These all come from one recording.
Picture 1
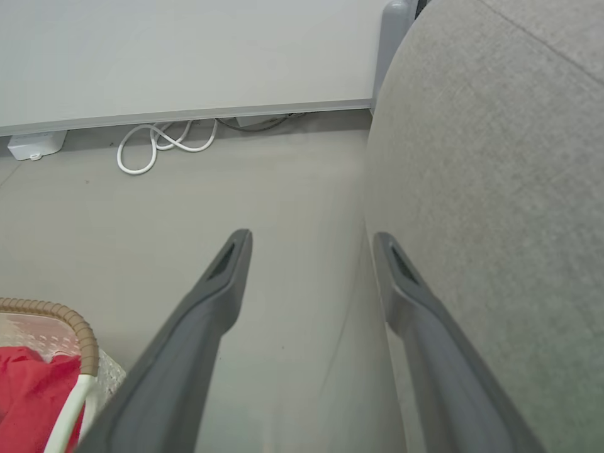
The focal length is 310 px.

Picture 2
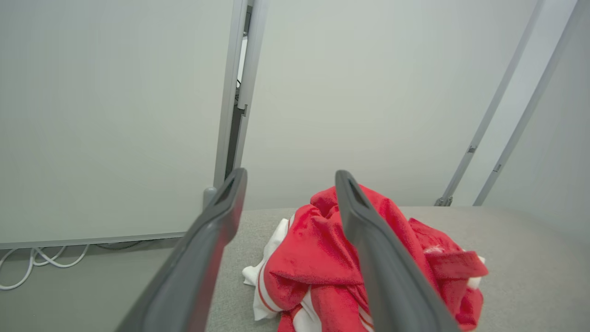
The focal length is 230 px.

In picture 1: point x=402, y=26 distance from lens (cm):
48.6
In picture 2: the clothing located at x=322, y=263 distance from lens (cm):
22.0
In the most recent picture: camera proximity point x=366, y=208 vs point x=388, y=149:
point x=366, y=208
